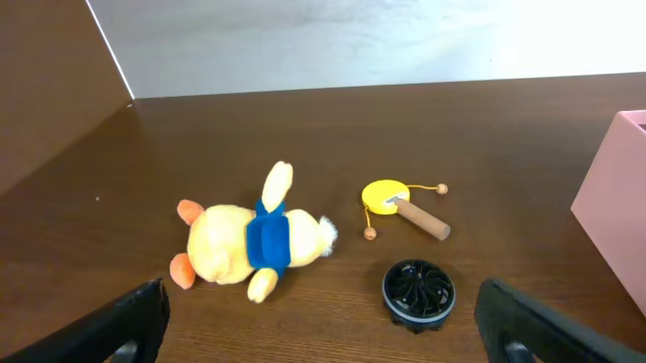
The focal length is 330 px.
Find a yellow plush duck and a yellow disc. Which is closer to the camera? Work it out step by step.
Yellow plush duck: pixel (265, 240), depth ~ 26.1 cm
Yellow disc: pixel (382, 191), depth ~ 34.6 cm
Compare the depths: 26.1 < 34.6
Answer: yellow plush duck
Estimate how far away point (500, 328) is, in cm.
8.4
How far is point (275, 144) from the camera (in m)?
0.48
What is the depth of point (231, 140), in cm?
50.4
